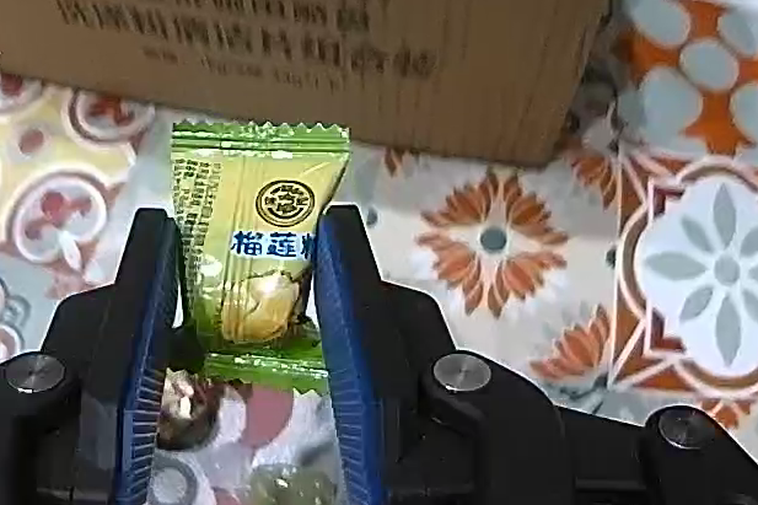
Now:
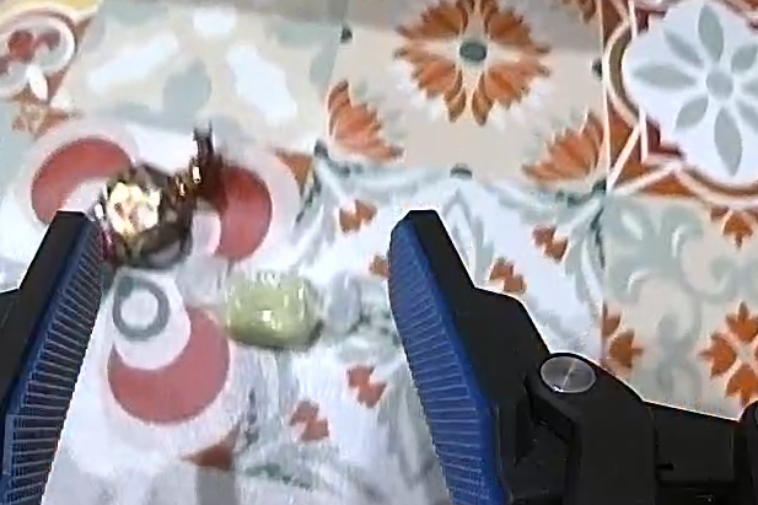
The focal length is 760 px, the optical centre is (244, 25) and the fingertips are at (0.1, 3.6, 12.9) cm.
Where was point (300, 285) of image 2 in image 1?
[317, 478]
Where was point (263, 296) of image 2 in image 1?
[282, 485]
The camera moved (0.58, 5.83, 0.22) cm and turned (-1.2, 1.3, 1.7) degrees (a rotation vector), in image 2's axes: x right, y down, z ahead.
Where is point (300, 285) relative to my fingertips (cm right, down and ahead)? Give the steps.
Match in image 1: (317, 478)
Lens distortion: too large to triangulate
Estimated depth ≈ 19.0 cm
Right of the camera ≈ 1.5 cm
Down from the camera ≈ 6.8 cm
Offset = (right, down, depth) - fingertips = (1.5, 6.8, 19.0) - (0.1, 3.6, 12.9) = (1.4, 3.2, 6.1) cm
If I closed now, would that point be between the fingertips? no
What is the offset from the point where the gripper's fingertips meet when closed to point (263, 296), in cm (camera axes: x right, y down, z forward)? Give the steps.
Match in image 1: (282, 485)
Lens distortion: too large to triangulate
Estimated depth ≈ 19.0 cm
Right of the camera ≈ 0.5 cm
Down from the camera ≈ 7.1 cm
Offset = (right, down, depth) - fingertips = (0.5, 7.1, 19.0) - (0.1, 3.6, 12.9) = (0.4, 3.5, 6.1) cm
If I closed now, would that point be between the fingertips? no
